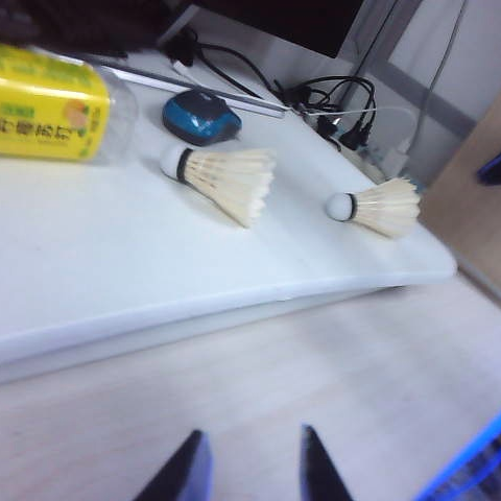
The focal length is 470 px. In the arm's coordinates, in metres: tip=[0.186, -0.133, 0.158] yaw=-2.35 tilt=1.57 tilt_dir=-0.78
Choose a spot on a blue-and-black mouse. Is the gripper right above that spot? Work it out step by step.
Blue-and-black mouse: at (199, 117)
Where the gripper would land: below the picture
Error right in the picture: about -0.068 m
Error up in the picture: about 0.370 m
Picture right, in the arm's axes = (cos(yaw), sin(yaw)) = (cos(-2.35), sin(-2.35)) = (-0.703, -0.711)
Picture up, in the arm's axes = (-sin(yaw), cos(yaw)) = (0.711, -0.703)
Move = error right * picture right + error up * picture up = -0.068 * (-0.703, -0.711) + 0.370 * (0.711, -0.703) = (0.311, -0.212) m
Goal = tip + move = (0.186, -0.133) + (0.311, -0.212) = (0.497, -0.345) m
Distance to move = sqrt(0.311^2 + (-0.212)^2) = 0.376 m
Lined up (within 0.02 m)? 0.376 >= 0.02, so no
